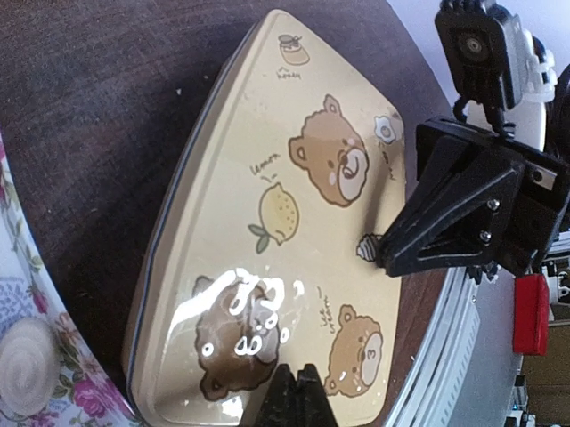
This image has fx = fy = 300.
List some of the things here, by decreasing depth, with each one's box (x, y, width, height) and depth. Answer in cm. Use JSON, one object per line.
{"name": "red box", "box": [513, 274, 37, 81], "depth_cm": 50.4}
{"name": "beige bear-print case", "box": [123, 11, 282, 415], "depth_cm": 11.2}

